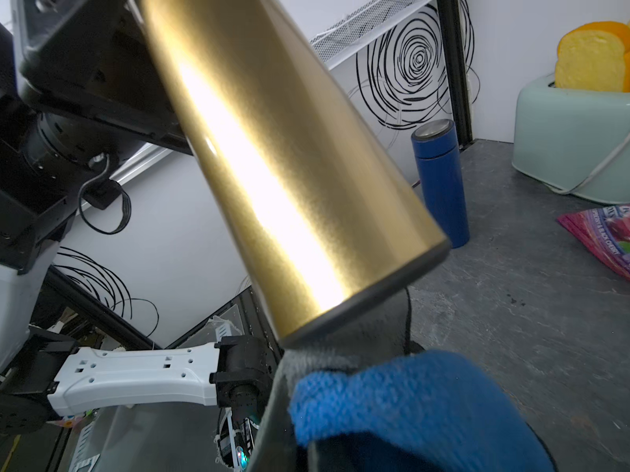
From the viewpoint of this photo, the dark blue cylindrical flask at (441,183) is 17.6 inches away.
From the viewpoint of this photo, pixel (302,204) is 2.9 inches away.
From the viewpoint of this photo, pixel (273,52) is 3.4 inches away.
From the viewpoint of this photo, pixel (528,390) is 13.2 inches away.
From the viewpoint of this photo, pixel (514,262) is 18.0 inches away.
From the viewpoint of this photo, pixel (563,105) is 17.3 inches away.
